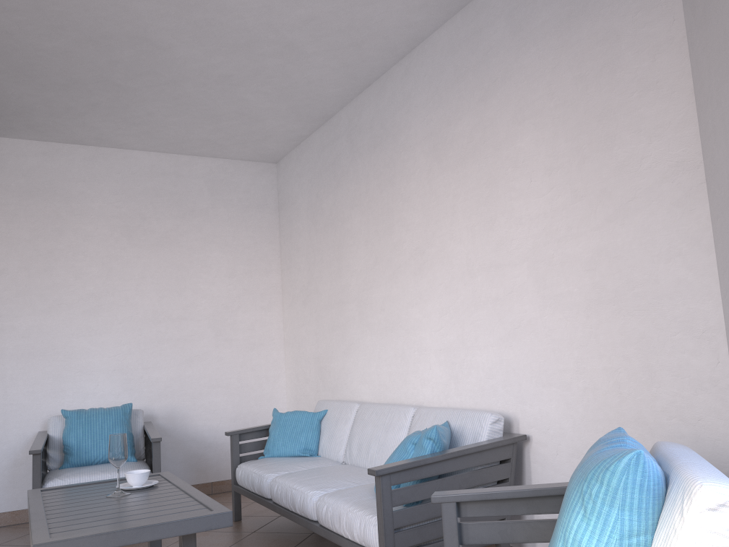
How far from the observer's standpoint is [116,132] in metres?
5.00

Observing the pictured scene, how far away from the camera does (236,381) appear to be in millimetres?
5548

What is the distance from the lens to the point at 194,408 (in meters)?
5.35

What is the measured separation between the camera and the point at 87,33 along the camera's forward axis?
352 cm

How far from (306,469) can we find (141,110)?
2.76 metres

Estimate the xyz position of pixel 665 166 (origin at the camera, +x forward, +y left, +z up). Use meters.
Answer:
(2.38, -1.12, 0.40)

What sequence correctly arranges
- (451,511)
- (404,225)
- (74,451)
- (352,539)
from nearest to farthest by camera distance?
(451,511) → (352,539) → (404,225) → (74,451)

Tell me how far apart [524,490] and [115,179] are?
445 cm

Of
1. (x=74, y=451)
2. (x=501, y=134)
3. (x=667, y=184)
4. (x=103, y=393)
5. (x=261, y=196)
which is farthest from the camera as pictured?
(x=261, y=196)

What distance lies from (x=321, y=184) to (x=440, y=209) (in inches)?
66.0

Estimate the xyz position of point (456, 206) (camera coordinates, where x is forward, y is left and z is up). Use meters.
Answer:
(3.52, -0.51, 0.37)

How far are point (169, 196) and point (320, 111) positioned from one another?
5.26 feet

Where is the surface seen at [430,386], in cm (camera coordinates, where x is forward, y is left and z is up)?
(373, -38, -66)

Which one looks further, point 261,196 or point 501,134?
point 261,196

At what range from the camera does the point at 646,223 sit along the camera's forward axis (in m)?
2.45

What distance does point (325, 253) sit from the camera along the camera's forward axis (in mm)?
5031

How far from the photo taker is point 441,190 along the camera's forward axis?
3.65 meters

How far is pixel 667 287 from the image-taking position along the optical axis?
237 cm

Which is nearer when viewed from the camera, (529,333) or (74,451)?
(529,333)

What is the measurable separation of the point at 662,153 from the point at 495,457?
146cm

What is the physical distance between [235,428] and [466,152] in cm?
328

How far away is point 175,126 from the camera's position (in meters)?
4.94

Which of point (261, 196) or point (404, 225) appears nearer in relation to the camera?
point (404, 225)
